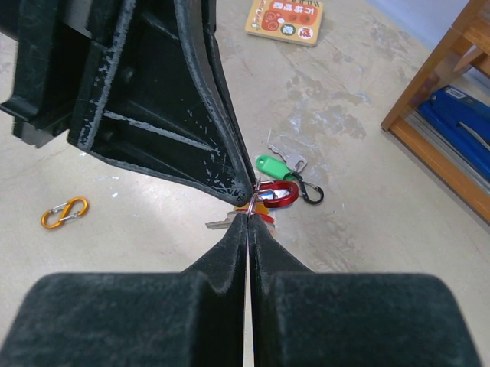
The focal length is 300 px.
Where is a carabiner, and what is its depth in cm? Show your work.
Position in the image: (63, 208)
Endpoints: (41, 223), (87, 201)
Size in the image = √((87 - 41)² + (223 - 201)²) = 51 px
Physical size ≈ 5.4 cm
Distance from the camera = focal length · physical size / size in the image = 300 · 5.4 / 51 = 31.8 cm
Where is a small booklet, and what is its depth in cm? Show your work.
Position in the image: (293, 21)
Endpoints: (250, 11), (319, 25)
Size in the image = √((319 - 250)² + (25 - 11)²) = 70 px
Physical size ≈ 10.5 cm
Distance from the camera = focal length · physical size / size in the image = 300 · 10.5 / 70 = 45.0 cm
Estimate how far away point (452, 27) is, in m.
0.237
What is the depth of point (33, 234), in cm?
32.9
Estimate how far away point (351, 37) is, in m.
0.443
